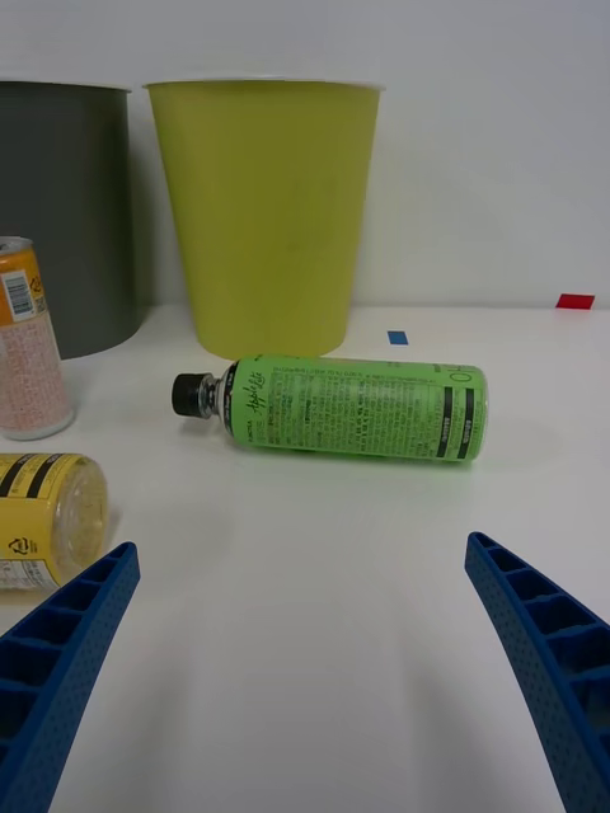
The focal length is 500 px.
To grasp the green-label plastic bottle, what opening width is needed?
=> Approximately 6.1 cm.
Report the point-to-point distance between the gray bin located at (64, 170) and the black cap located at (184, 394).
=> I'd say 22.6 cm.
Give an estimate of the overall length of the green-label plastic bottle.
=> Somewhere around 20.4 cm.
